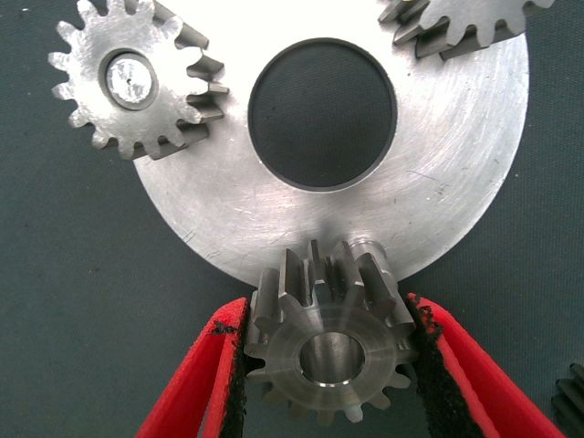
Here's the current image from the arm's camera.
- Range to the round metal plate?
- It's about 12.2 cm away.
